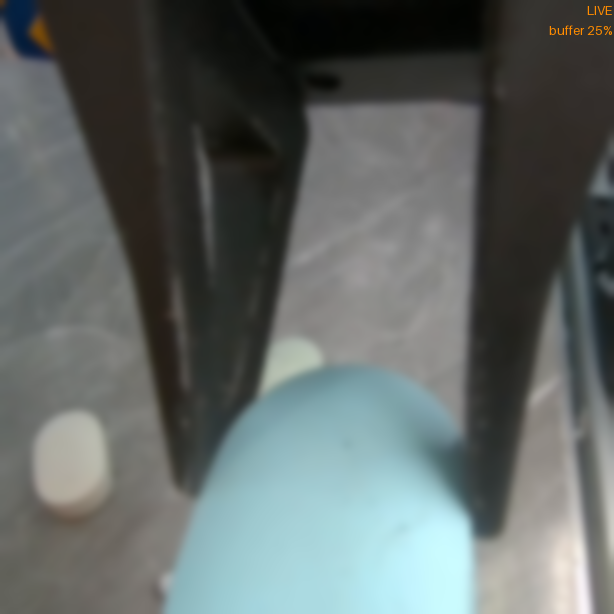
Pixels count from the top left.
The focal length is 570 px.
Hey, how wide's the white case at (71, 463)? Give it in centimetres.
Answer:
4 cm.
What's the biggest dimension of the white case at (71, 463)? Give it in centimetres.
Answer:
6 cm.
